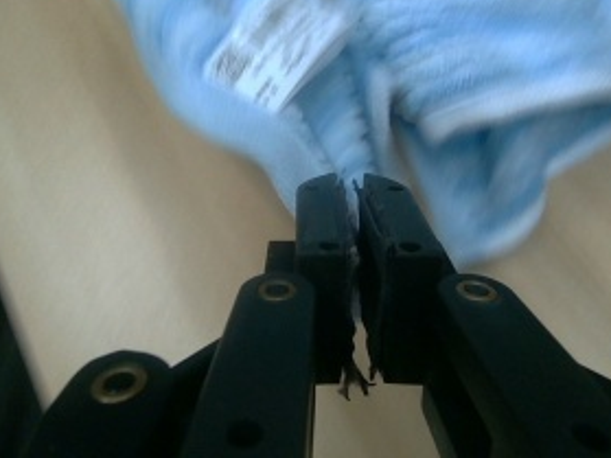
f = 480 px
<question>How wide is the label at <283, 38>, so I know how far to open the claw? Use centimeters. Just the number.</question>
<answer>3.6</answer>
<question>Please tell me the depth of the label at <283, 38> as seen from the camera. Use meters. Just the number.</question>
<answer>0.136</answer>
